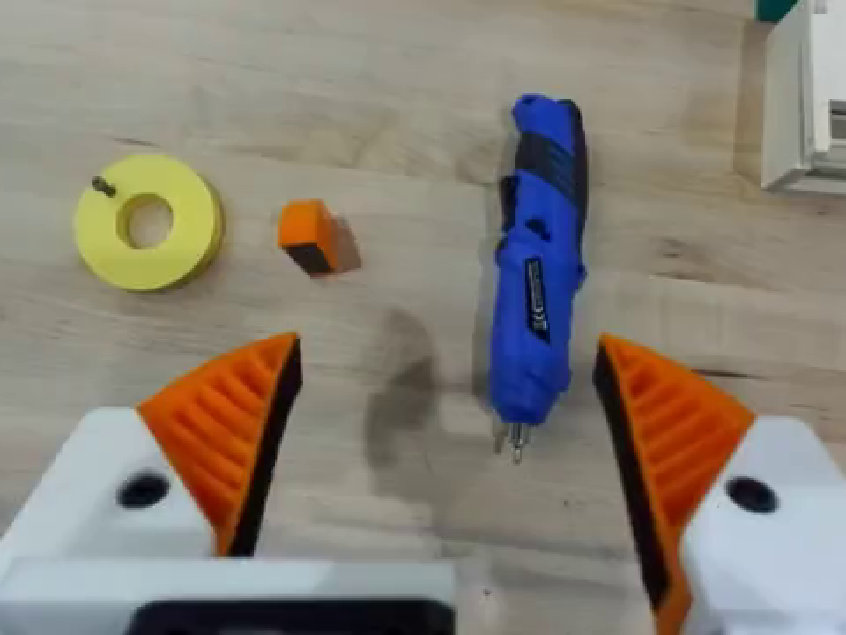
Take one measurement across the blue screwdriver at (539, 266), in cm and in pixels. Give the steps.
True span ~ 20.6 cm
Edges: (531, 428), (549, 97)
Apparent span = sqrt((549 - 531)**2 + (428 - 97)**2) = 331 px
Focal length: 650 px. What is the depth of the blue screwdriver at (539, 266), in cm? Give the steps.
Distance from the camera = focal length * true span / apparent span = 650 * 20.6 / 331 = 40.5 cm
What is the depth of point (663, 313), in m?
0.422
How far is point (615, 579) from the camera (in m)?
0.398
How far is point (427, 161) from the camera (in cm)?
43.7
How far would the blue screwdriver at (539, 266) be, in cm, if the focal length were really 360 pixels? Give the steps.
Distance from the camera = focal length * true span / apparent span = 360 * 20.6 / 331 = 22.4 cm
